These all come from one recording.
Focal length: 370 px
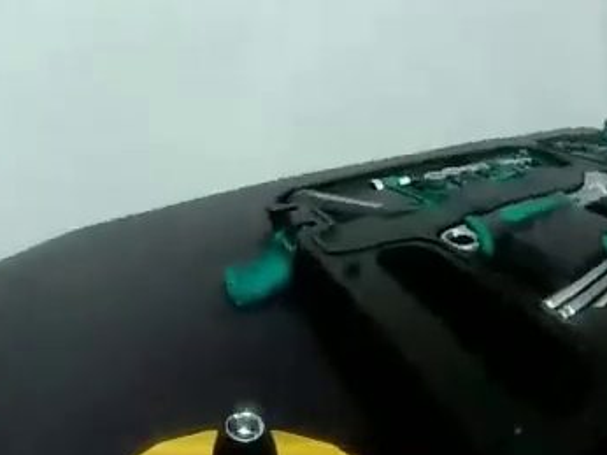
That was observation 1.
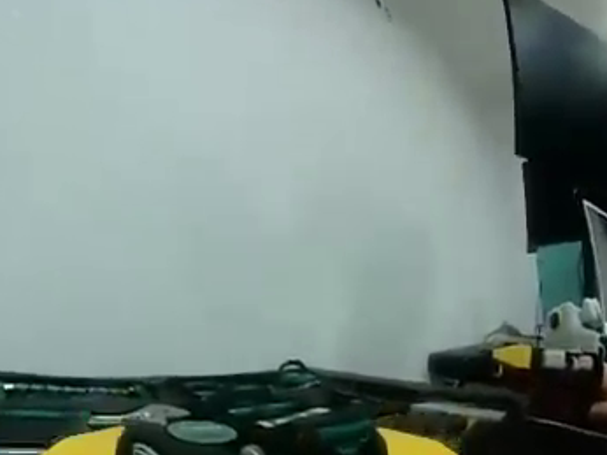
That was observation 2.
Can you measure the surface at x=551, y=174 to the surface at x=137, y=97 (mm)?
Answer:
1328 mm
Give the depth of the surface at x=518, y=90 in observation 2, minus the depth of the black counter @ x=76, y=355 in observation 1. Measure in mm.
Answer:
398 mm
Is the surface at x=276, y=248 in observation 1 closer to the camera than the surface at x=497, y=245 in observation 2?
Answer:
yes
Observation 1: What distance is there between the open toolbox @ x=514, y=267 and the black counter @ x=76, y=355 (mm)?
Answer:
224 mm
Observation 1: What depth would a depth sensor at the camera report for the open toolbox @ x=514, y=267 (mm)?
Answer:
138 mm
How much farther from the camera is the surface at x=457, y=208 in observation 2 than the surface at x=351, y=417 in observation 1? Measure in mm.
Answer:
1535 mm
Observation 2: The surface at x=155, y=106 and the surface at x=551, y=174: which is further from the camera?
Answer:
the surface at x=551, y=174
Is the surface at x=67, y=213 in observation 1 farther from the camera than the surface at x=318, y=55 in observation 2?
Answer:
no
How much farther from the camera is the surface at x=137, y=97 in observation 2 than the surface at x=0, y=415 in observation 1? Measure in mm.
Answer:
533 mm
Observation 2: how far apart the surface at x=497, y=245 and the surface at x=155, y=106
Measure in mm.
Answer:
2109 mm
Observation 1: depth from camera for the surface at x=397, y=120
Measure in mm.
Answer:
512 mm
